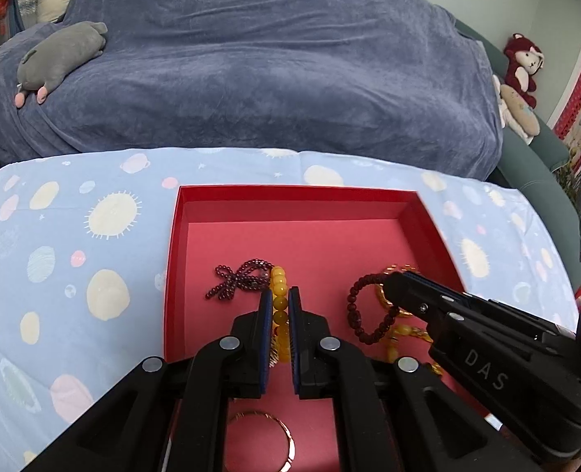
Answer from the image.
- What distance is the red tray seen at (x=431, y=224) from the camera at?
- It's 23cm away.
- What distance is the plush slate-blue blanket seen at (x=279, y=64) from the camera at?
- It's 64cm away.
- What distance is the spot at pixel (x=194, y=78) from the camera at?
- It's 56cm away.
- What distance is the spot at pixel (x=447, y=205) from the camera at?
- It's 33cm away.
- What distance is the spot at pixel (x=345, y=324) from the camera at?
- It's 20cm away.
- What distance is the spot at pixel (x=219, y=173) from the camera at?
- It's 28cm away.
